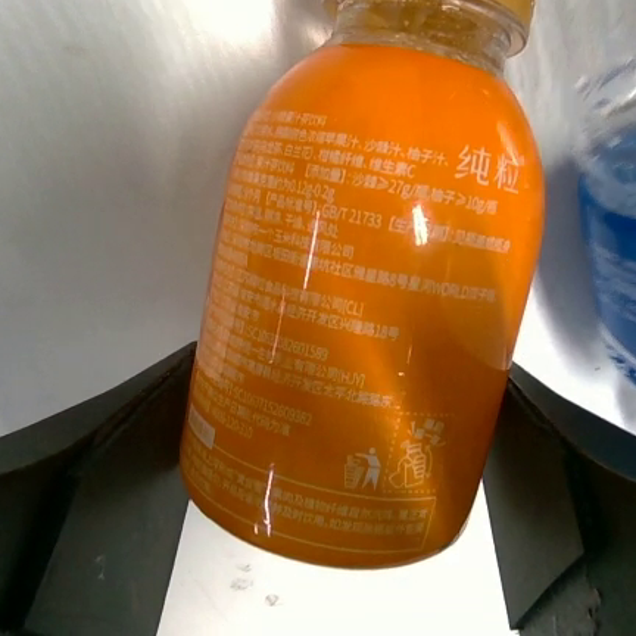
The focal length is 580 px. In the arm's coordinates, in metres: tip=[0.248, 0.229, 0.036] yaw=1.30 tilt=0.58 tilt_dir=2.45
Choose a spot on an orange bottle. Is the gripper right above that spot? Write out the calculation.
Orange bottle: at (380, 237)
Where the gripper would land: (341, 355)
Offset right in the picture ~ -0.004 m
Offset up in the picture ~ 0.045 m
Picture right, in the arm's axes = (cos(yaw), sin(yaw)) = (cos(1.30), sin(1.30)) = (0.267, 0.964)
Picture up, in the arm's axes = (-sin(yaw), cos(yaw)) = (-0.964, 0.267)
Move = offset right * picture right + offset up * picture up = -0.004 * (0.267, 0.964) + 0.045 * (-0.964, 0.267) = (-0.044, 0.008) m
Target = tip + move = (0.248, 0.229) + (-0.044, 0.008) = (0.204, 0.237) m
Distance to move = sqrt((-0.044)**2 + 0.008**2) = 0.045 m
Lined up (within 0.02 m)? 0.045 >= 0.02, so no
